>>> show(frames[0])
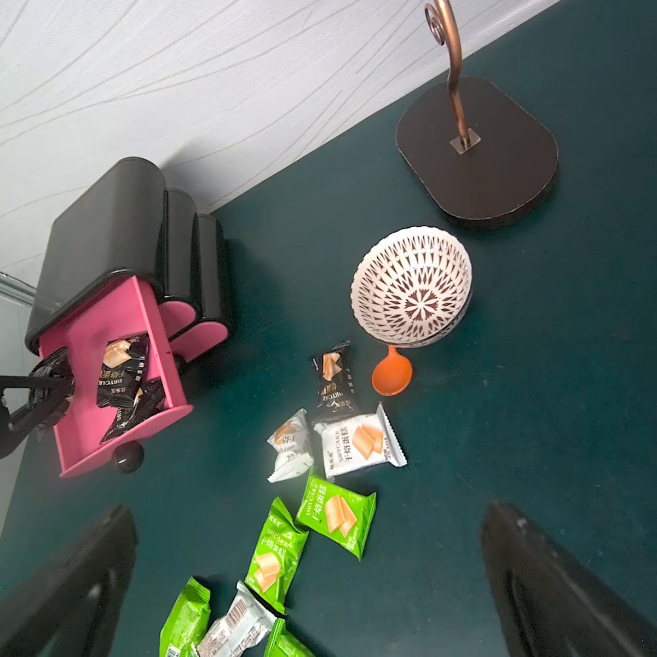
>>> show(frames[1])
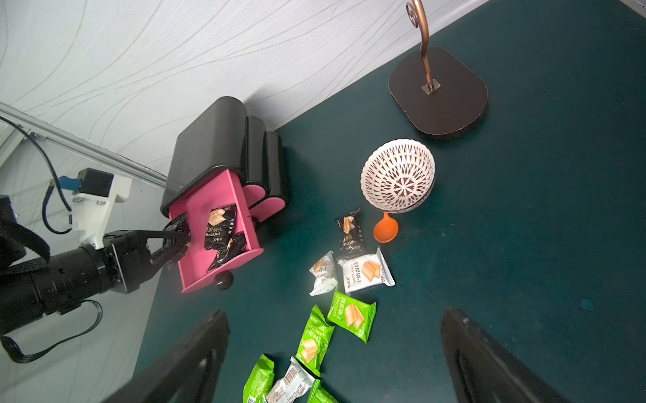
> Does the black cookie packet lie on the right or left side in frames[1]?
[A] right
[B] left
B
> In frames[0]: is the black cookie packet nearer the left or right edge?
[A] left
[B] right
A
